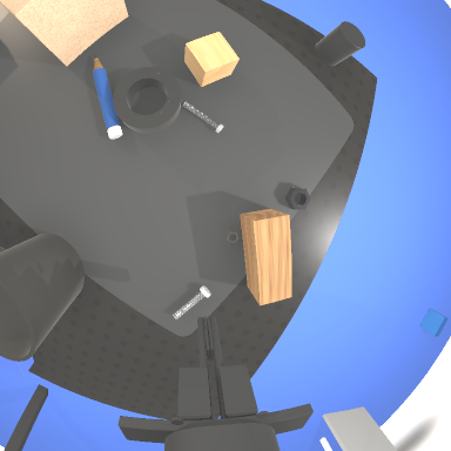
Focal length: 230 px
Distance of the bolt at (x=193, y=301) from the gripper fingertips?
The separation between the fingertips and the bolt at (x=193, y=301) measures 0.05 metres.
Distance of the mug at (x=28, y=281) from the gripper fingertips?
The separation between the fingertips and the mug at (x=28, y=281) measures 0.13 metres.
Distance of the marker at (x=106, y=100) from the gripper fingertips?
The separation between the fingertips and the marker at (x=106, y=100) measures 0.19 metres.
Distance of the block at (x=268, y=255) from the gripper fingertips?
The separation between the fingertips and the block at (x=268, y=255) measures 0.07 metres.
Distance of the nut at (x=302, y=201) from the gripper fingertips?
The separation between the fingertips and the nut at (x=302, y=201) measures 0.13 metres.
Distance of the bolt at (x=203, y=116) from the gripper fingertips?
The separation between the fingertips and the bolt at (x=203, y=116) measures 0.16 metres.
